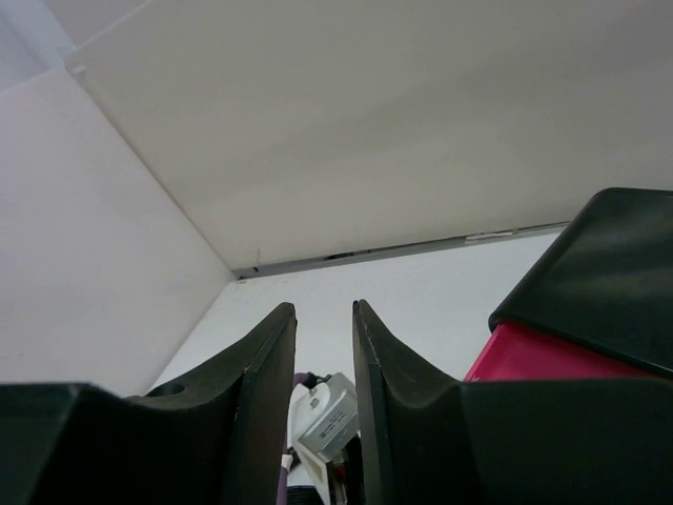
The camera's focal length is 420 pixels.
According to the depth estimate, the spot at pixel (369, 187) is 0.772 m from the camera.
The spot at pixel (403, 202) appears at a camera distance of 0.769 m.
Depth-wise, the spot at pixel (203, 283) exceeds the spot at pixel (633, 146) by 0.420 m.
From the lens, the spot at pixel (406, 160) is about 0.712 m away.
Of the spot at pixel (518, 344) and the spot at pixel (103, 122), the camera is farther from the spot at pixel (103, 122).
